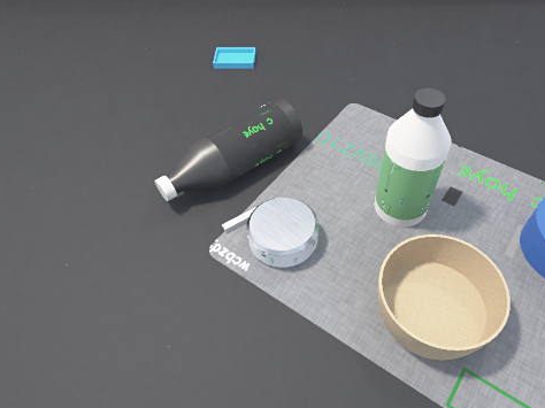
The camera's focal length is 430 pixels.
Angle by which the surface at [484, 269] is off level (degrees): 85
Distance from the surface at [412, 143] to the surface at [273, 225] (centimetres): 18
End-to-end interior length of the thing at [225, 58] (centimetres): 7
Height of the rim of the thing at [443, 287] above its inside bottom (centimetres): 4
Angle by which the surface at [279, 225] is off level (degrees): 0
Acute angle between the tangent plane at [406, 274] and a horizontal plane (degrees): 1
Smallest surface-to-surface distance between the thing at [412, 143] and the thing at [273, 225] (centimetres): 8
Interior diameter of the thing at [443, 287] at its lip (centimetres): 12
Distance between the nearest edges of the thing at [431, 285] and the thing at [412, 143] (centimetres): 5
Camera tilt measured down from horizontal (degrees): 51
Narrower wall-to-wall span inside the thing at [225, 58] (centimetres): 4
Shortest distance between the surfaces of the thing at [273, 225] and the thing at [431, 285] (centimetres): 8
